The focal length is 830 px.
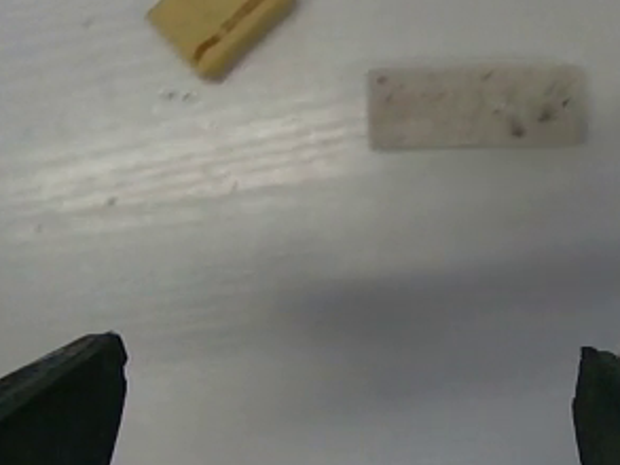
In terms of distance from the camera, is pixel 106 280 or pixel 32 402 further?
pixel 106 280

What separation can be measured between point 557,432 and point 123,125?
0.477 feet

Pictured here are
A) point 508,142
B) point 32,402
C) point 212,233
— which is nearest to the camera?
point 32,402

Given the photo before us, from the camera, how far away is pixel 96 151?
23.3cm

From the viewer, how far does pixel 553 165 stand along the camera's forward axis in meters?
0.218

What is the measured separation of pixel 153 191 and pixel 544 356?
11.6 cm

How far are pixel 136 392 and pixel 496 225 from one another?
110mm

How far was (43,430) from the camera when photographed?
118mm

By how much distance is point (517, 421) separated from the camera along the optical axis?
22.4cm

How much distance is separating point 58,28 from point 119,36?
17 millimetres

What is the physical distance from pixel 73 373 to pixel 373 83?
0.379 feet

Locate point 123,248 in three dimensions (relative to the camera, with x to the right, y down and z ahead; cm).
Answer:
(-5.1, 0.5, 23.4)

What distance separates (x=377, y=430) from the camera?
229 millimetres

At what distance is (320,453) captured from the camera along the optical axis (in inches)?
9.10

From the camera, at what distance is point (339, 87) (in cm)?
22.4

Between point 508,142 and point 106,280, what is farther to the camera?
point 106,280

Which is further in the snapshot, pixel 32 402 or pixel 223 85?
pixel 223 85

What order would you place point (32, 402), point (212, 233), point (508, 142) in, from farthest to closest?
point (212, 233), point (508, 142), point (32, 402)

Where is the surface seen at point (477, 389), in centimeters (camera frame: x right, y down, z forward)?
(4.6, 4.3, 22.5)

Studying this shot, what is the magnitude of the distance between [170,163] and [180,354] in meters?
0.053

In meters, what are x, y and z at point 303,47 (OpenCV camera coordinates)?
(-0.001, -0.049, 0.224)

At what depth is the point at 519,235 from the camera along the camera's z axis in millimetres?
221

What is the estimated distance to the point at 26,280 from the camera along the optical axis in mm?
238
